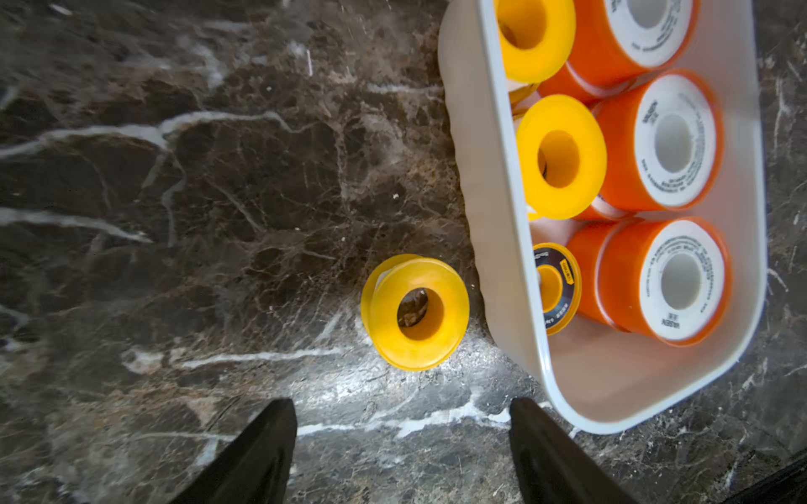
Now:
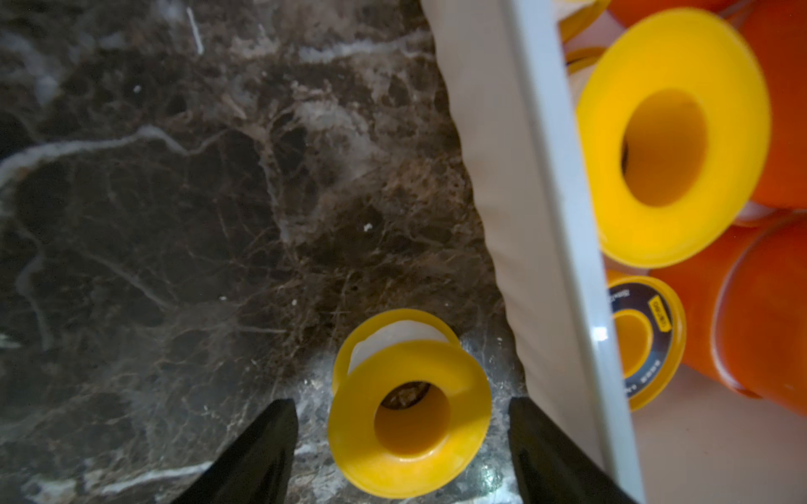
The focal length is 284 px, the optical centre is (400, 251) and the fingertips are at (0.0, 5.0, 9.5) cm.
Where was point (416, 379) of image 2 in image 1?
[426, 285]
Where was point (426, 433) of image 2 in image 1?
[428, 332]
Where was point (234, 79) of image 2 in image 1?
[327, 93]
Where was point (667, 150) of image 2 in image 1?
[563, 163]
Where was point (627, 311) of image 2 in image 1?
[547, 266]
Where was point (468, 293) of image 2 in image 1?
[454, 250]
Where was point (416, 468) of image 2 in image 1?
[423, 348]
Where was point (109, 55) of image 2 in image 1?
[257, 67]
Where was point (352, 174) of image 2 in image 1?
[389, 161]
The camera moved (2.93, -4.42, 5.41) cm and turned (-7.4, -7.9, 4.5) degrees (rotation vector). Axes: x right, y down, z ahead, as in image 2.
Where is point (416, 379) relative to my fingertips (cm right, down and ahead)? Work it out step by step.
In image 1: (426, 285)
Lens distortion: small
Without the rotation = (426, 285) rotated by (7.4, 7.9, -4.5) degrees = (467, 245)
Disparity in y = 245 - 379 = -134 px
Pixels from centre = 245 - 251 = -6 px
Depth = (focal length * move down - pixels from centre * move ahead) / disparity = (284 * (-4.42) - (-6) * 5.41) / (-134) = (-1255.28 - (-32.46)) / (-134) = -1222.82 / (-134) = 9.1 cm
Right of the camera ≈ 0.5 cm
Down from the camera ≈ 3.9 cm
From the fingertips = (right, down, depth) - fingertips = (0.5, 3.9, 9.1) - (0.0, 5.0, 9.5) = (0.5, -1.1, -0.4) cm
If I closed now, would that point be between the fingertips? maybe
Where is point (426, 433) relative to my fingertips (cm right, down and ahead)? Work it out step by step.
In image 1: (428, 332)
Lens distortion: small
Without the rotation = (428, 332) rotated by (7.4, 7.9, -4.5) degrees = (472, 291)
Disparity in y = 291 - 433 = -142 px
Pixels from centre = 291 - 251 = 40 px
Depth = (focal length * move down - pixels from centre * move ahead) / disparity = (284 * (-4.42) - 40 * 5.41) / (-142) = (-1255.28 - 216.4) / (-142) = -1471.68 / (-142) = 10.4 cm
Right of the camera ≈ 1.0 cm
Down from the camera ≈ 6.3 cm
From the fingertips = (right, down, depth) - fingertips = (1.0, 6.3, 10.4) - (0.0, 5.0, 9.5) = (1.0, 1.3, 0.9) cm
If I closed now, would that point be between the fingertips? maybe
